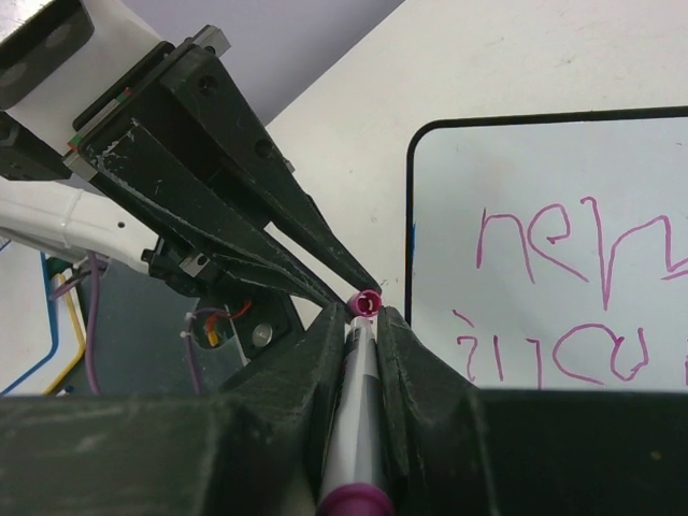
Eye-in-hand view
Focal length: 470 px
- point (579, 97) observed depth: 47.1cm
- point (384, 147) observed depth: 58.9cm
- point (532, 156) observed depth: 28.3cm
